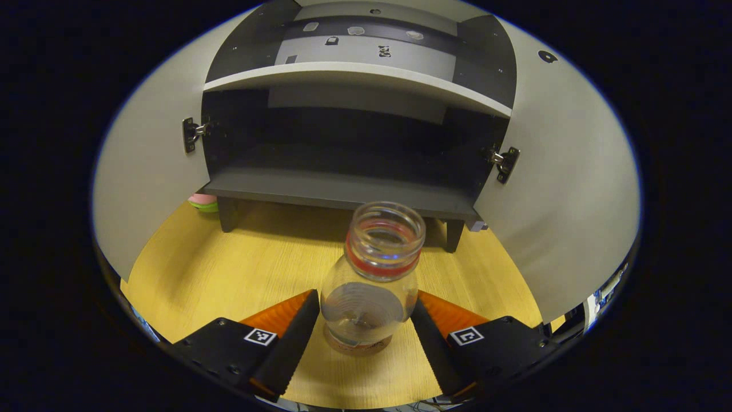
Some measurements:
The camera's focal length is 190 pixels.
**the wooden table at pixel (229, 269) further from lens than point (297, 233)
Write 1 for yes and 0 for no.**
0

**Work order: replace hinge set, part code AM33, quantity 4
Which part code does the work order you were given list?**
AM33

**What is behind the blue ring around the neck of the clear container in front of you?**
The ring around the container's neck is red, not blue, and the dark cabinet is behind it.

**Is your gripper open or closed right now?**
Partly open, around the clear container

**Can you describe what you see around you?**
I'm facing a small cabinet with a dark interior and two pale doors swung wide open, standing on a light wood-coloured surface. In front of it, a clear container with a red ring around its neck is between my gripper's black and orange fingers. The view is round and curved, with black all around the edge.

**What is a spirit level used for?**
It is used to check whether a surface is perfectly horizontal or vertical.

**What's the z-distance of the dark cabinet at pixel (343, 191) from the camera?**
10.3 inches

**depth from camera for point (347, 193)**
10.2 inches

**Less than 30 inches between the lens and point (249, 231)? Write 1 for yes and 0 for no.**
1

